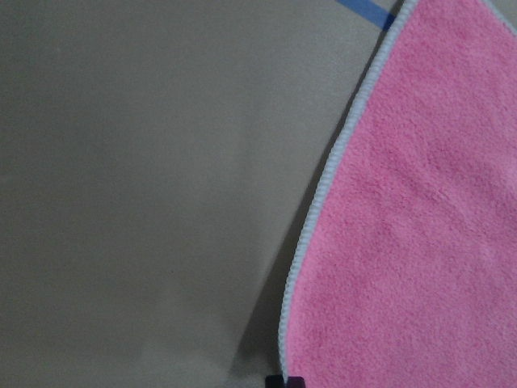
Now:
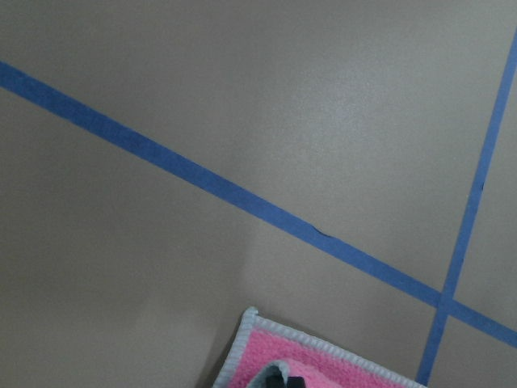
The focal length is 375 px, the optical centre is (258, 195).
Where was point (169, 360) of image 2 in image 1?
[309, 166]
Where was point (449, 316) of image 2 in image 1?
out of view
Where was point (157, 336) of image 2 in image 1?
[296, 142]
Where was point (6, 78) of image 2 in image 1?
out of view
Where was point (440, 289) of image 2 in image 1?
out of view
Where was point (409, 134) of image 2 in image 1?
out of view
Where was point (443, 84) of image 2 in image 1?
out of view
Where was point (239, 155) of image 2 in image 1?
out of view
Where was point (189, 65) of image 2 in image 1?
out of view
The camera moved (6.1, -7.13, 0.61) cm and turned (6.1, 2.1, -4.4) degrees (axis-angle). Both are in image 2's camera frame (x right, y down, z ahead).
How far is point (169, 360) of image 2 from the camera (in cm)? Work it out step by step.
In image 1: (309, 166)
Lens distortion: small
Corrected for the turn = (309, 166) rotated by (-6.1, -2.1, 4.4) degrees = (296, 209)
Disparity in y = 209 - 360 = -151 px
Pixels from centre = 209 - 195 = 14 px
Depth = (focal length * move down - pixels from centre * move ahead) / disparity = (375 * (-7.13) - 14 * 0.61) / (-151) = (-2673.75 - 8.54) / (-151) = -2682.29 / (-151) = 17.8 cm
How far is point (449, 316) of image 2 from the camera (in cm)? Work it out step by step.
In image 1: out of view, so can't triangulate
Depth by eye ~ 23.5 cm
